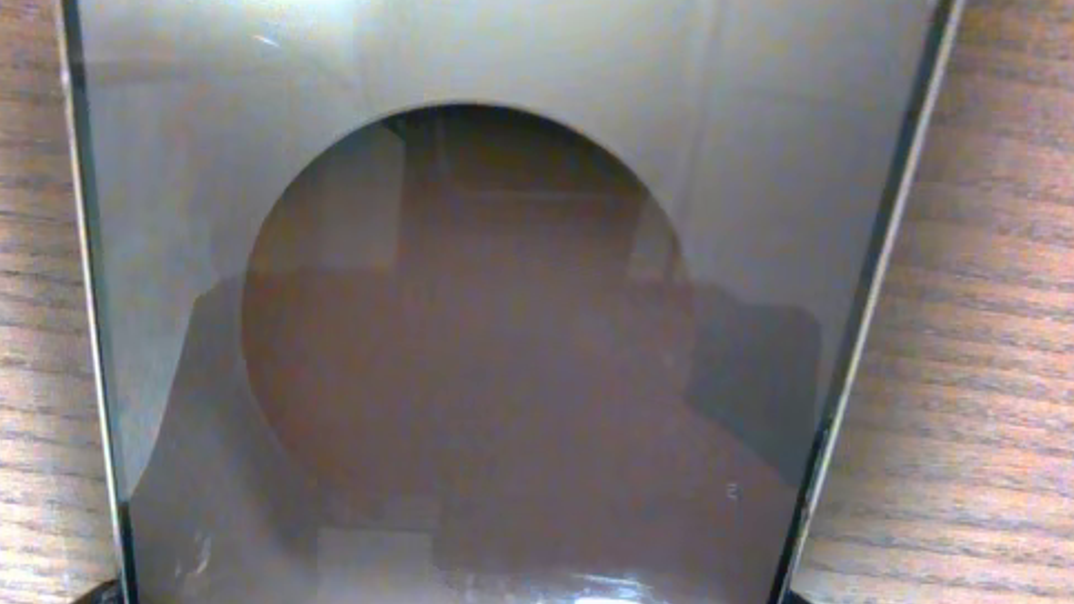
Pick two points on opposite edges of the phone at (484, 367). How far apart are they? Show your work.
True span: about 8.5 cm
Edges: (96, 367), (853, 367)
Apparent span = 853 - 96 = 757 px
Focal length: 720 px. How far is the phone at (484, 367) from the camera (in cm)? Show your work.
Distance = focal length * true span / apparent span = 720 * 8.5 / 757 = 8.1 cm
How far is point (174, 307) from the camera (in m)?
0.077
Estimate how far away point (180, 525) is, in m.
0.084
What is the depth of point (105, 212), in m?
0.074
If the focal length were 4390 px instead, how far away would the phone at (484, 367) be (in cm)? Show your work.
Distance = focal length * true span / apparent span = 4390 * 8.5 / 757 = 49.3 cm
